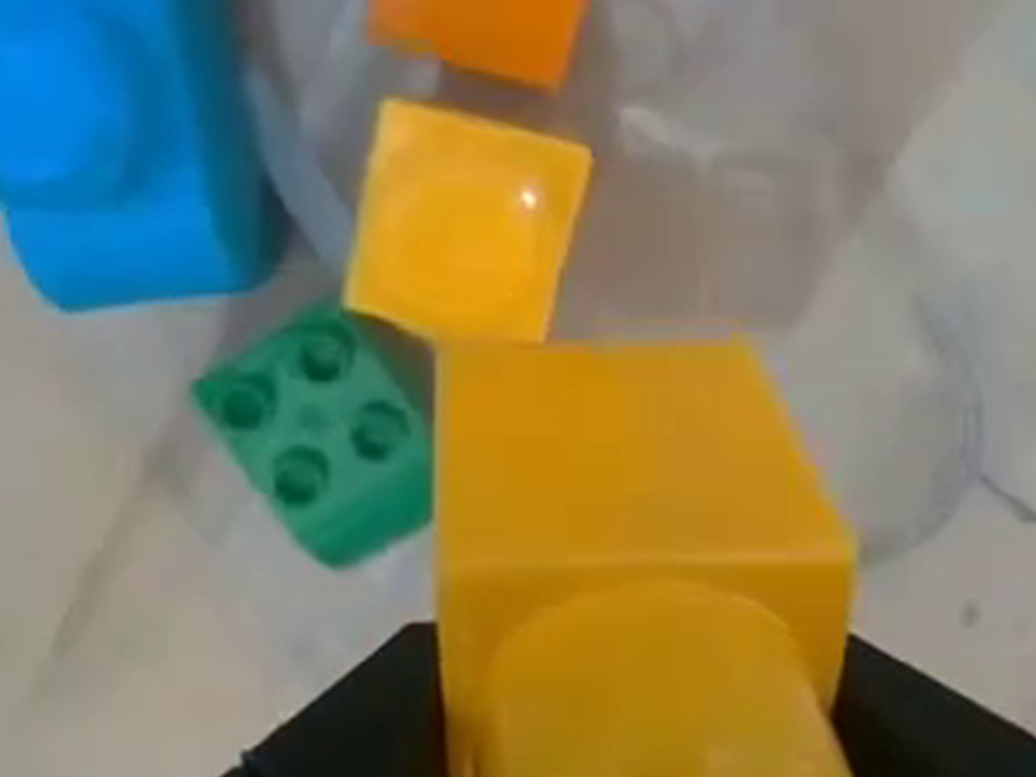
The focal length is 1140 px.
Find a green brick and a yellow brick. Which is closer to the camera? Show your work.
Green brick: pixel (323, 432), depth ≈ 18.3 cm
Yellow brick: pixel (474, 201), depth ≈ 15.7 cm
Comparison: 15.7 < 18.3
Answer: yellow brick
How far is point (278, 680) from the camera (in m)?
0.229
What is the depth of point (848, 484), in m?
0.216
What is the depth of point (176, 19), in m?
0.153
